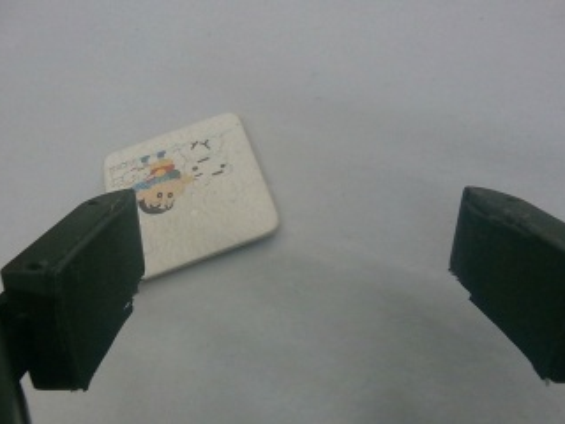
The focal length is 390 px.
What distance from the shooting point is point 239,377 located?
11.4cm

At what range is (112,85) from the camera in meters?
0.176

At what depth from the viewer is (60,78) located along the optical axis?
0.182m

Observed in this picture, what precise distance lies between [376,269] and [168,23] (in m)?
0.160

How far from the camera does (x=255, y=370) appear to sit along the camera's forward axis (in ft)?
0.376

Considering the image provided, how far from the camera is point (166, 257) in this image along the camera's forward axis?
0.426ft

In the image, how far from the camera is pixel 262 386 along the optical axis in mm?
112

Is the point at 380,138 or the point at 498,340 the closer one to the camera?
the point at 498,340

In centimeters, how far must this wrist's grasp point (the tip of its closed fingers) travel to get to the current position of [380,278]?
3.3

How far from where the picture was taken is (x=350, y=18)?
0.184 m

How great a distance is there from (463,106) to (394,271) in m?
0.076

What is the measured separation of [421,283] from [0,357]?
0.109 meters

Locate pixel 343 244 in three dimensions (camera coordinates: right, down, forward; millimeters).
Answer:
(21, 11, 131)

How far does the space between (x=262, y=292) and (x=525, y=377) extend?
0.258ft

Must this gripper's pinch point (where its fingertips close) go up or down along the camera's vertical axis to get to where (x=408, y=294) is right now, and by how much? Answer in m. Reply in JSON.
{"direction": "down", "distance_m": 0.019}

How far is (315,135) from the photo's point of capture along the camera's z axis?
0.503 ft

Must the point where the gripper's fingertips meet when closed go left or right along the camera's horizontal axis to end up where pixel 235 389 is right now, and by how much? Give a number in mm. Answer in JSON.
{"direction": "left", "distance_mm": 19}

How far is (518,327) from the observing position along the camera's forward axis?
7.8 cm

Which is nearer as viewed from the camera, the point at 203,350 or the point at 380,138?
the point at 203,350

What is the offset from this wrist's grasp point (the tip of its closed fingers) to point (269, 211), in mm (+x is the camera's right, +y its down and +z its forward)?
(-10, -7, 22)

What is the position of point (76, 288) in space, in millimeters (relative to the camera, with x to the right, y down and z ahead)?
(-37, 14, 67)

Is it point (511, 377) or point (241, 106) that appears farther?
point (241, 106)

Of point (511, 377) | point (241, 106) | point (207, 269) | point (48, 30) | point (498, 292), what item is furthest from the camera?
point (48, 30)

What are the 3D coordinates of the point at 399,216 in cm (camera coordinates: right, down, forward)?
(4.1, 0.2, 13.4)

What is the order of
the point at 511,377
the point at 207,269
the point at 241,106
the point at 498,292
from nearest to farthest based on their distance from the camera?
the point at 498,292 → the point at 511,377 → the point at 207,269 → the point at 241,106

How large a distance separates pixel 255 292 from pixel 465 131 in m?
0.100

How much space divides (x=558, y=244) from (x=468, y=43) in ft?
0.435
